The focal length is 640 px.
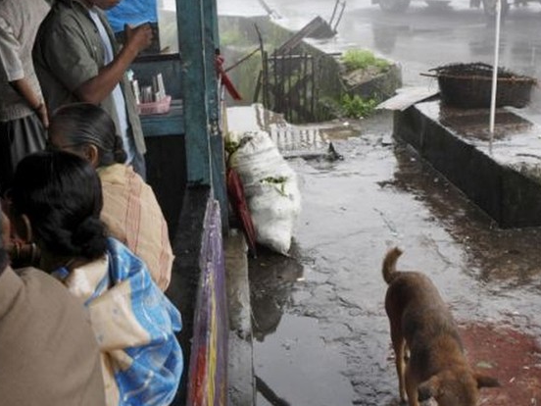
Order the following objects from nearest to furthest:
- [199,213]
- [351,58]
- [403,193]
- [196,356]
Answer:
[196,356] < [199,213] < [403,193] < [351,58]

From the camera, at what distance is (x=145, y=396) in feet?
5.99

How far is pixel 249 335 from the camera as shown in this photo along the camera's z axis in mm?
3963

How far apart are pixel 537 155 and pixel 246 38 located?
1916 cm

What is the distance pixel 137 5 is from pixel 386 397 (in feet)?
13.5

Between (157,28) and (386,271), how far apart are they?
12.7 ft

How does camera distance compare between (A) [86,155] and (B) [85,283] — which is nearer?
(B) [85,283]

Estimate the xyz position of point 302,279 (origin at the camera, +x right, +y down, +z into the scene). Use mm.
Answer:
(261, 628, 5269)

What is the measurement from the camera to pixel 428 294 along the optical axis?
11.9 ft

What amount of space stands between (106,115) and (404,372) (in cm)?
231

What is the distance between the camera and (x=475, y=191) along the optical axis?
21.4ft

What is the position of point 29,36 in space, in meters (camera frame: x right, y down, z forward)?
(-1.48, -1.02, 3.93)

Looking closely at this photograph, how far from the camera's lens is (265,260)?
5.54 metres

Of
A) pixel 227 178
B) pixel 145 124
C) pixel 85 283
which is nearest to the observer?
pixel 85 283

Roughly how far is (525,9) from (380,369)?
2475 centimetres

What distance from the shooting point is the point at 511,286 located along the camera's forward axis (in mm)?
5036

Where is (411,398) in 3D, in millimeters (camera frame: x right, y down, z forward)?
(744, 1032, 3423)

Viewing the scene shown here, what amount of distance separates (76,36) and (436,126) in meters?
5.35

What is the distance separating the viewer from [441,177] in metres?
7.44

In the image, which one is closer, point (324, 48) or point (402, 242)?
point (402, 242)

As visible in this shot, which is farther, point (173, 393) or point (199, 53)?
point (199, 53)

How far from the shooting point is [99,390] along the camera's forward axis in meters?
1.37

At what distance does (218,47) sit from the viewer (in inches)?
269
